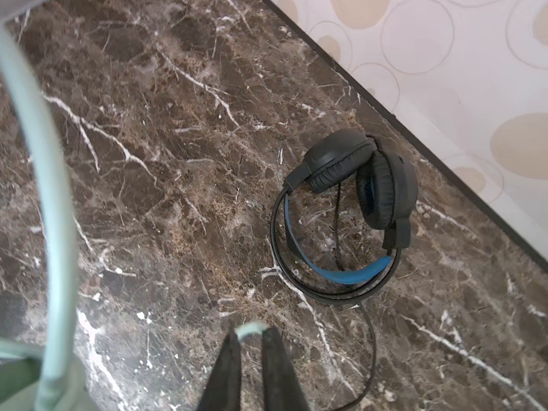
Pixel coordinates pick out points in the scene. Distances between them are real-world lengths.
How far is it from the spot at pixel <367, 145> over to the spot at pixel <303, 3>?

About 321 millimetres

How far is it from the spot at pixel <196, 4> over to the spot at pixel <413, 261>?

About 560 millimetres

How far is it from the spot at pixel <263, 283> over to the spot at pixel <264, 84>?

About 310 millimetres

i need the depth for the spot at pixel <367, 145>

About 347 millimetres

